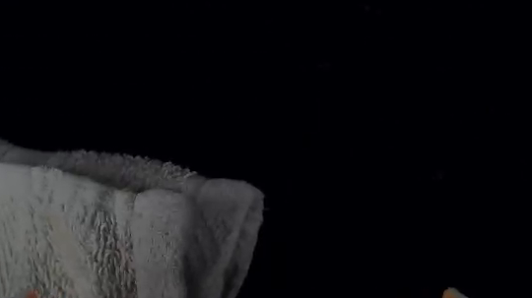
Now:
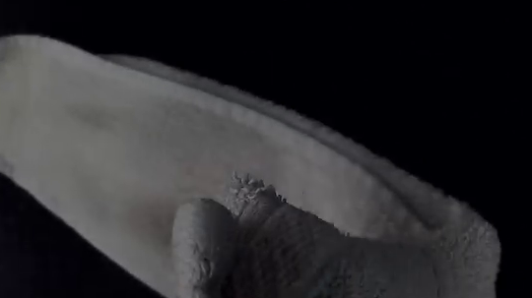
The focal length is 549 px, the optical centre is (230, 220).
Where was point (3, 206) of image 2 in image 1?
out of view
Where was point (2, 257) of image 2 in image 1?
out of view
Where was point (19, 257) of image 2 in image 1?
out of view
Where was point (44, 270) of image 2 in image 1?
out of view
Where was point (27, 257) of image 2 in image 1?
out of view
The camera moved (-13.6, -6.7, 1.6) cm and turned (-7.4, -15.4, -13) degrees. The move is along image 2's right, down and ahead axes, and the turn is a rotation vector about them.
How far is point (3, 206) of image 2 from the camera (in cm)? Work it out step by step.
Match in image 1: out of view, so can't triangulate
Depth ≈ 31.7 cm
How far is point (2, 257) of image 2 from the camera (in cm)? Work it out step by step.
Match in image 1: out of view, so can't triangulate
Depth ≈ 31.4 cm
